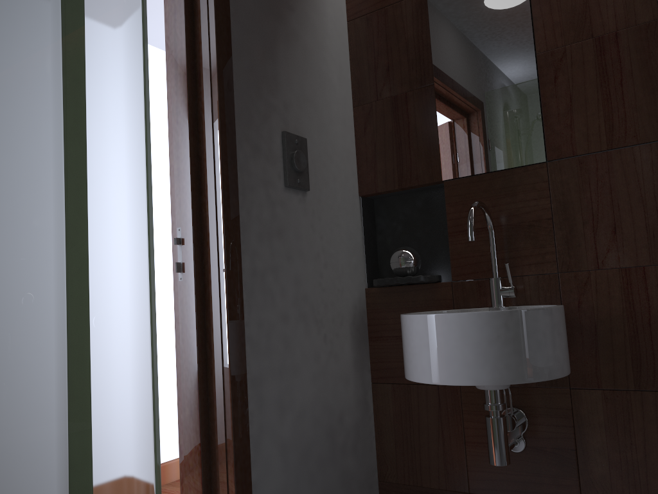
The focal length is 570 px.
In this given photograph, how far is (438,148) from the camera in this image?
5.96 ft

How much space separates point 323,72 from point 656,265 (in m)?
1.14

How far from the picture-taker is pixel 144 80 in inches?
12.3

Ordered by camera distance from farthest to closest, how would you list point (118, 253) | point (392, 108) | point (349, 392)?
1. point (392, 108)
2. point (349, 392)
3. point (118, 253)

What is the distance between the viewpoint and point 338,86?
6.38 feet

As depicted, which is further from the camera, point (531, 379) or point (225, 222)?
point (225, 222)

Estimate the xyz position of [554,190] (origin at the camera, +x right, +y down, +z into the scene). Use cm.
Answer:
(64, -16, 161)

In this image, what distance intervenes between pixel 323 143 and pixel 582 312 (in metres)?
0.92

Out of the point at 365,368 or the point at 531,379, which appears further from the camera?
the point at 365,368

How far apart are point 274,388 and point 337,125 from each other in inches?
35.4

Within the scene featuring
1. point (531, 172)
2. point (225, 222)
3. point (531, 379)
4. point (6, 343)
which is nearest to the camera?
point (6, 343)

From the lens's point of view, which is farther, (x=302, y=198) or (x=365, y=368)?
(x=365, y=368)

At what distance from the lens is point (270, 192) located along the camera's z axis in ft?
5.18

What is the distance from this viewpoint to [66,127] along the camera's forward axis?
0.27m

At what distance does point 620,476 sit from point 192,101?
58.2 inches

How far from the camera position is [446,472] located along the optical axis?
1748mm

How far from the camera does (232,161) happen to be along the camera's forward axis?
1463mm

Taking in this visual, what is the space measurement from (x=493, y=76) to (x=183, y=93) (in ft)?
3.00

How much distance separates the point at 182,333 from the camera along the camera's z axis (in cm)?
143

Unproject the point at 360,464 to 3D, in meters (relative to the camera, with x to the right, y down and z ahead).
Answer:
(0.10, 0.69, 1.81)

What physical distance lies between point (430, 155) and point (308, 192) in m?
0.42

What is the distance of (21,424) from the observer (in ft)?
0.79

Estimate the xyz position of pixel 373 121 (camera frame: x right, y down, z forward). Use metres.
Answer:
(0.15, -0.43, 1.96)
